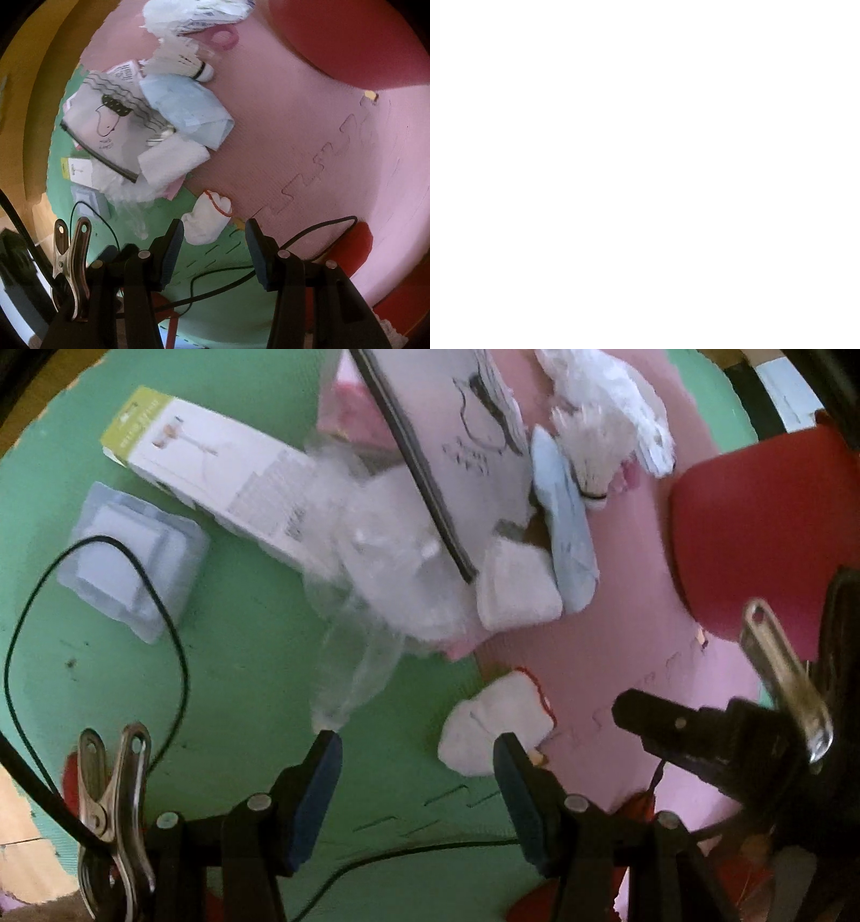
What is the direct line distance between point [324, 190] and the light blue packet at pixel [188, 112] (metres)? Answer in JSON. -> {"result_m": 0.191}
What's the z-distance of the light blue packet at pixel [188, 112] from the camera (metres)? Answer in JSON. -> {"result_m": 0.167}
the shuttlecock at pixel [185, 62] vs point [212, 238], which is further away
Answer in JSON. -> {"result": "point [212, 238]"}
